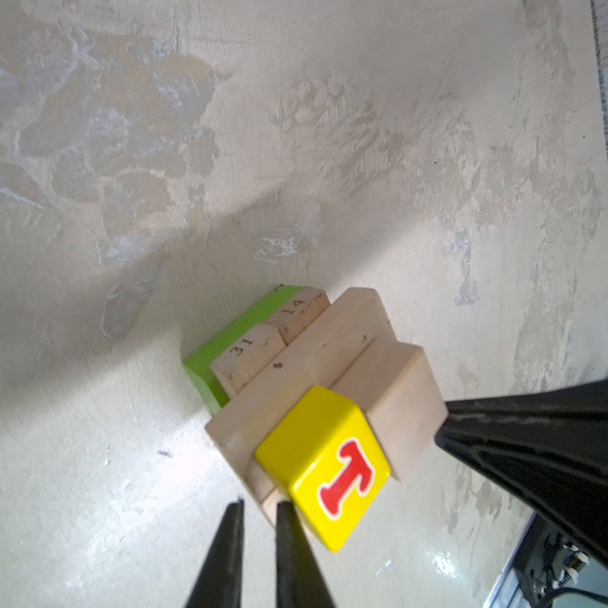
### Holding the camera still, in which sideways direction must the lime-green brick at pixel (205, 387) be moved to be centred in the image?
Right.

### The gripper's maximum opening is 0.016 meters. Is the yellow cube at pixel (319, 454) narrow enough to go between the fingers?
No.

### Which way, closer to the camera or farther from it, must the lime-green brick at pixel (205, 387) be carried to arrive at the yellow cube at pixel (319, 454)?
Closer.

